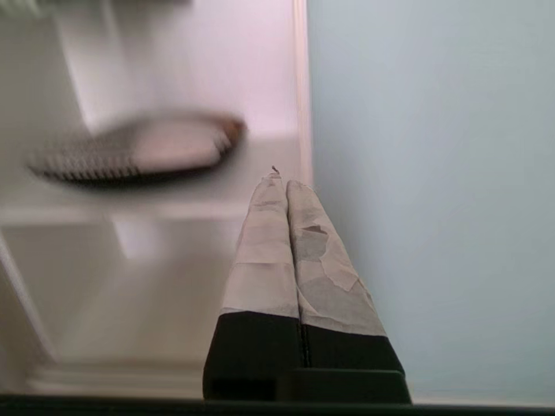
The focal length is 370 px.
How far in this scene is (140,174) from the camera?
769mm

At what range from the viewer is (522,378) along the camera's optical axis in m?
0.832

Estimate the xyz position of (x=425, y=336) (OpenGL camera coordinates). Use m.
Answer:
(0.301, -0.264, -0.787)

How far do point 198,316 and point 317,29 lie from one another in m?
0.862

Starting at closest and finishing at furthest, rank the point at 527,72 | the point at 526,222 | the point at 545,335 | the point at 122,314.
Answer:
1. the point at 527,72
2. the point at 526,222
3. the point at 545,335
4. the point at 122,314

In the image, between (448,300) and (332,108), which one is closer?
(332,108)

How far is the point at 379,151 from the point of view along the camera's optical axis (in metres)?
0.614

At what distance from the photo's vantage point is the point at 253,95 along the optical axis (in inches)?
41.25

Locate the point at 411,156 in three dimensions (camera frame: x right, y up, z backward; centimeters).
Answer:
(21.4, 8.2, -61.7)

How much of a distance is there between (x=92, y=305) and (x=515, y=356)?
3.780 feet

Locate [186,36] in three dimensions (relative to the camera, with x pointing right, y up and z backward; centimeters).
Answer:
(-24.5, 45.9, -98.2)

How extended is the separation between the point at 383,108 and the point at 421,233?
0.775 feet

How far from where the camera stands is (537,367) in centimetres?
81.4

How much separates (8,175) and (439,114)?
92.1 cm

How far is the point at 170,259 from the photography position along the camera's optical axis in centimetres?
133.2

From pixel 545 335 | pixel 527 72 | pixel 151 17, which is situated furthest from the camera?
pixel 151 17

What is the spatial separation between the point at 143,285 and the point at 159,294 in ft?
0.287

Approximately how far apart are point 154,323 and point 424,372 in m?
0.739

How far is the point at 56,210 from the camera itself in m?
0.799

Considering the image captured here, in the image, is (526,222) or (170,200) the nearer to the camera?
(526,222)

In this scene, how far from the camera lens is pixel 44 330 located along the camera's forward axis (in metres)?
0.970

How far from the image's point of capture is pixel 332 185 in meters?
0.645
